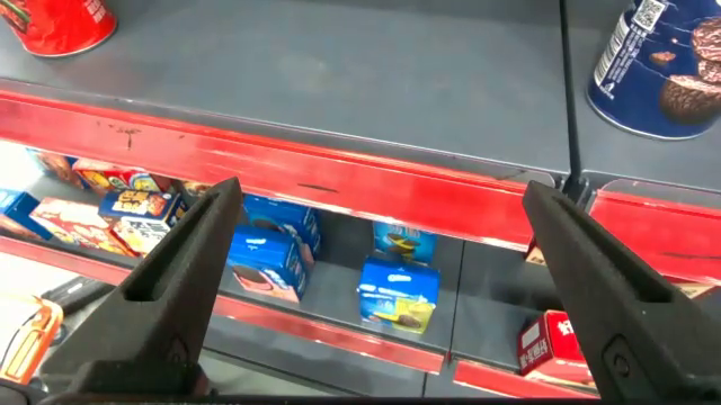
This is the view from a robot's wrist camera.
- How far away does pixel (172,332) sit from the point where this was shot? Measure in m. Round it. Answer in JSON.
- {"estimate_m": 0.07}
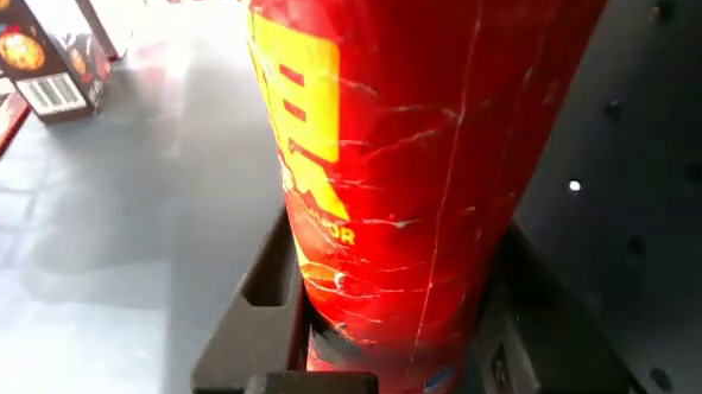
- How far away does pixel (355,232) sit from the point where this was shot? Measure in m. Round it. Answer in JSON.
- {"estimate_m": 0.06}
